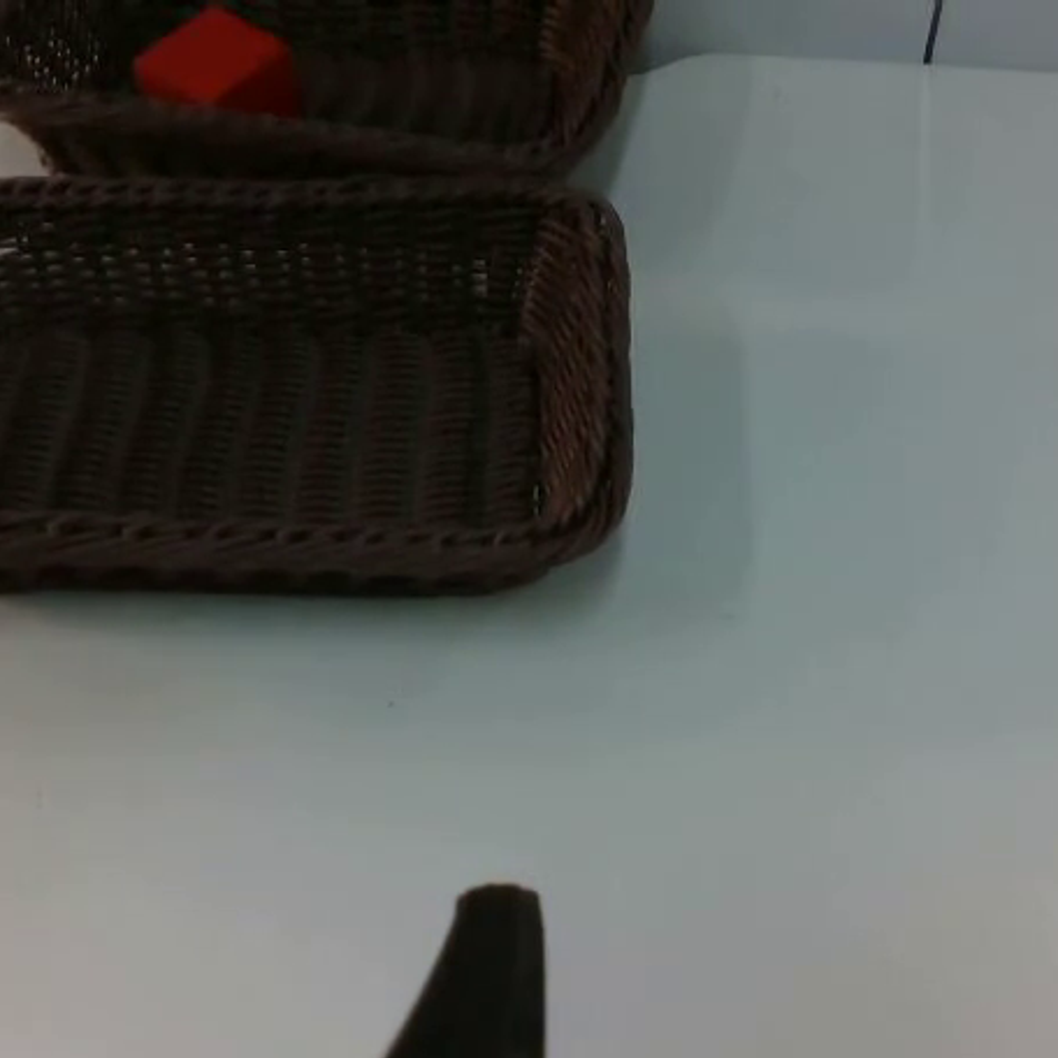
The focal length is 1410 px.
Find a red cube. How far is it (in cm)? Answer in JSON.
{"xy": [226, 63], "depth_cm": 61.2}
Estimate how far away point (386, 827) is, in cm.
44.5
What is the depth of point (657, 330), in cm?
59.2
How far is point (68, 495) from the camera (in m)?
0.524
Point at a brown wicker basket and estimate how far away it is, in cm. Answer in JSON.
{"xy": [349, 383], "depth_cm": 56.0}
